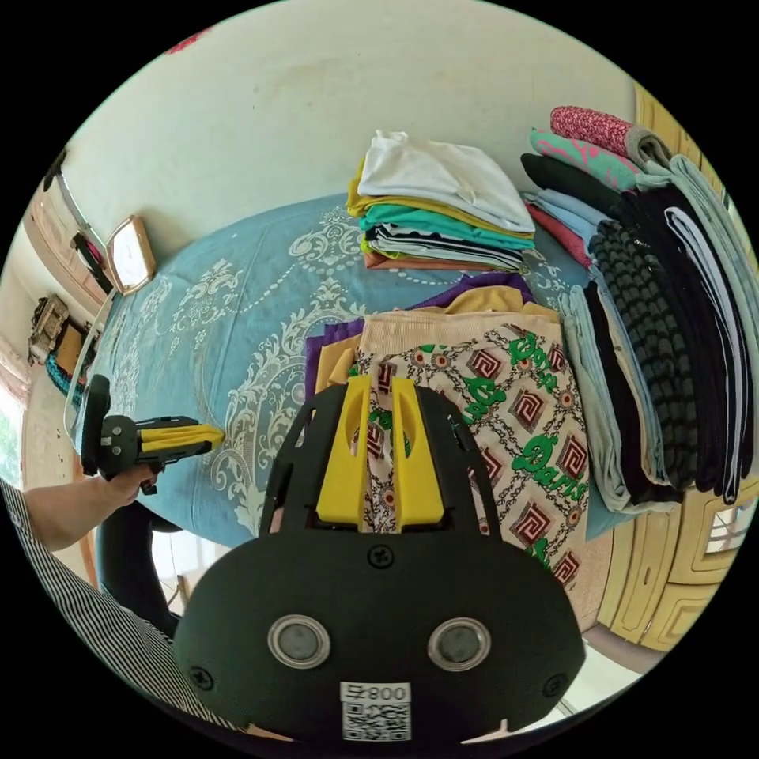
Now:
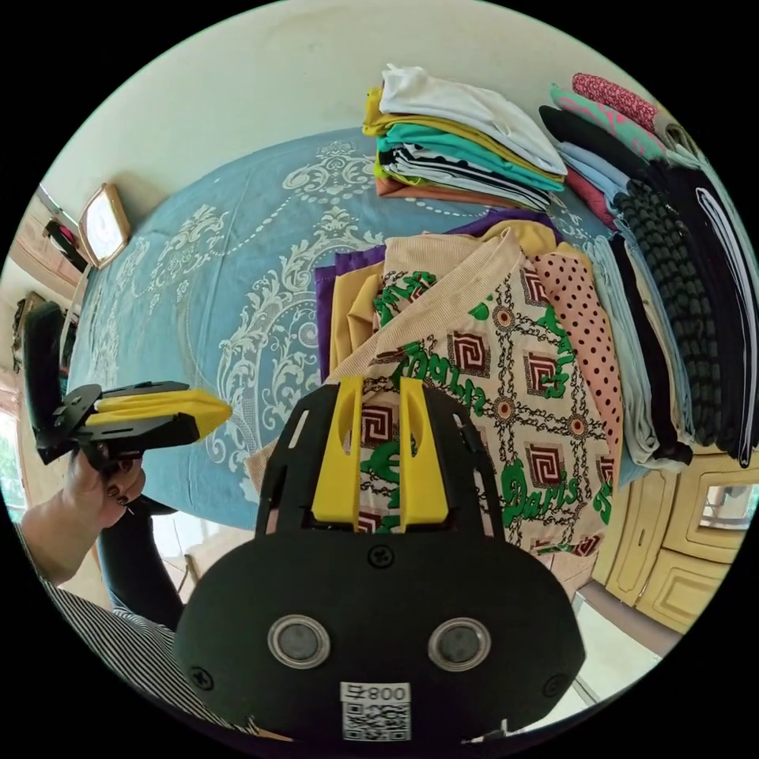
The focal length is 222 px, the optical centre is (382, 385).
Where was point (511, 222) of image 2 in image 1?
[476, 290]
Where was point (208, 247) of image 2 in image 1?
[224, 303]
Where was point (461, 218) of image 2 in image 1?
[436, 287]
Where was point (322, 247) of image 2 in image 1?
[315, 317]
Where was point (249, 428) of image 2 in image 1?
[247, 465]
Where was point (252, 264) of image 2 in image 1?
[259, 326]
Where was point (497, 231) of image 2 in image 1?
[462, 300]
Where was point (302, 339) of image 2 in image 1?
[294, 397]
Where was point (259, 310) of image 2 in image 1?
[262, 368]
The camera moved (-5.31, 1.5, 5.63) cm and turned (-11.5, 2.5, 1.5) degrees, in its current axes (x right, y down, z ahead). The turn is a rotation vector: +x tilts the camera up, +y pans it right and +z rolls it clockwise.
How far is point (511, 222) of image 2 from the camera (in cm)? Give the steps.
Match in image 1: (476, 290)
Lens distortion: too large to triangulate
Depth: about 24.0 cm
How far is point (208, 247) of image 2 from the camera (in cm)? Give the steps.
Match in image 1: (224, 303)
Lens distortion: too large to triangulate
Depth: about 34.1 cm
